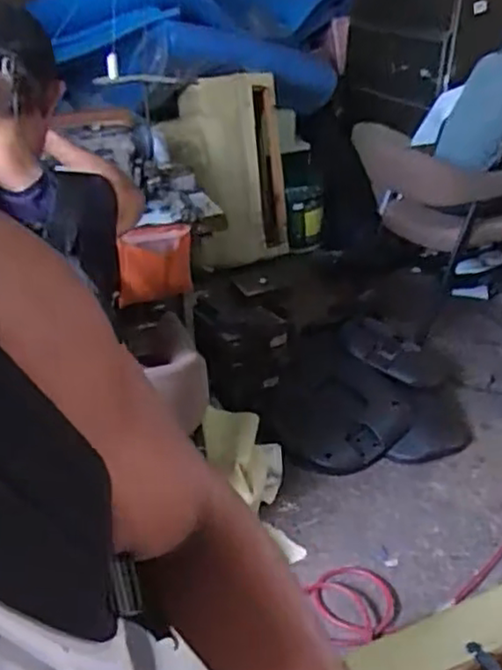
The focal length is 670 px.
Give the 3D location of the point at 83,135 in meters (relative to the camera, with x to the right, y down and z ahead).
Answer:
(-0.416, -0.484, 1.710)

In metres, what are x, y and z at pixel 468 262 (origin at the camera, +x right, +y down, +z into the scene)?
(0.894, -0.284, 2.846)

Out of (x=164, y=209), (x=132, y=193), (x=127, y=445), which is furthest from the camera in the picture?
(x=164, y=209)

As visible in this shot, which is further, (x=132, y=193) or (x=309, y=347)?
(x=309, y=347)

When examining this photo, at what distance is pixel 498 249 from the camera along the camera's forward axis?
2.796 meters

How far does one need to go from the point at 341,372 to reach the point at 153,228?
2.603 feet

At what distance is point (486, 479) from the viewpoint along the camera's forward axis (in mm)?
1917

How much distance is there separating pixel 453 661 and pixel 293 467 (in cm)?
125.4

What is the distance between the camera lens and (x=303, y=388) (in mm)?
2114

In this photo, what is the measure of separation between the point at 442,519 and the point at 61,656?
67.17 inches

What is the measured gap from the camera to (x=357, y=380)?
7.025ft

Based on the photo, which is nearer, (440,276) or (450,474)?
(450,474)

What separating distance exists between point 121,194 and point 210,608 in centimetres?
104.9

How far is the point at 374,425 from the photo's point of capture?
2064 millimetres

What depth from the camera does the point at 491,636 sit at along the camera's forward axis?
2.356 ft

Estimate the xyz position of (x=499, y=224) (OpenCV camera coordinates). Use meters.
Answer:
(0.887, -0.380, 2.484)

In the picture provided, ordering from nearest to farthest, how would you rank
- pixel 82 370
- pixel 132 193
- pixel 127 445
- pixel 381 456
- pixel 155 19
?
pixel 82 370
pixel 127 445
pixel 132 193
pixel 381 456
pixel 155 19

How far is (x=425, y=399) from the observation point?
212.2 cm

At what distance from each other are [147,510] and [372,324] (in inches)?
79.26

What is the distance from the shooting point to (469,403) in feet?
7.318

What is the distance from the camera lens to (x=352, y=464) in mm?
1979

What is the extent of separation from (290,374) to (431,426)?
0.463 metres

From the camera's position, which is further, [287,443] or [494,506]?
[287,443]
